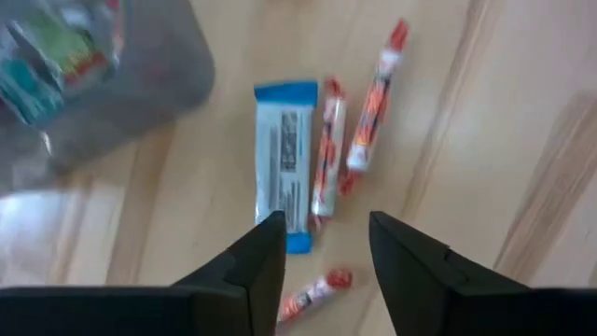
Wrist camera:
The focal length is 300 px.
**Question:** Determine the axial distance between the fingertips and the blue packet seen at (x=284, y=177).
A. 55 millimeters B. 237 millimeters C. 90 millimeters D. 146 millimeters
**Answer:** A

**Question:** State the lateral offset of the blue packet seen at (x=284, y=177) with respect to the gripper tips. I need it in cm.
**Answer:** left: 1.9 centimeters

